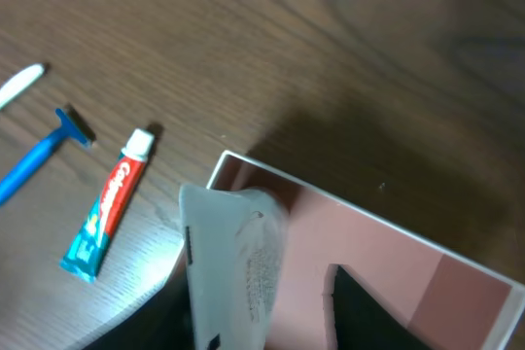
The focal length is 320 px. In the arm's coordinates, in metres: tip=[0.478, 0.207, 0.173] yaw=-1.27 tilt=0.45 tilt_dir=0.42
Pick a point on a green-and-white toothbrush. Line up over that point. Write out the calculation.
Green-and-white toothbrush: pixel (26, 77)
Going straight down, the gripper lands at: (276, 216)
Offset right in the picture ≈ -0.220 m
Offset up in the picture ≈ 0.123 m
Picture right, in the arm's axes = (cos(yaw), sin(yaw)) = (cos(-1.27), sin(-1.27)) = (0.296, -0.955)
Picture up, in the arm's axes = (-sin(yaw), cos(yaw)) = (0.955, 0.296)
Move = offset right * picture right + offset up * picture up = -0.220 * (0.296, -0.955) + 0.123 * (0.955, 0.296) = (0.052, 0.247) m
Target = tip + move = (0.478, 0.207) + (0.052, 0.247) = (0.530, 0.454) m
Distance to move = sqrt(0.052^2 + 0.247^2) = 0.252 m
Lined up before moving (within 0.02 m)? 0.252 >= 0.02, so no
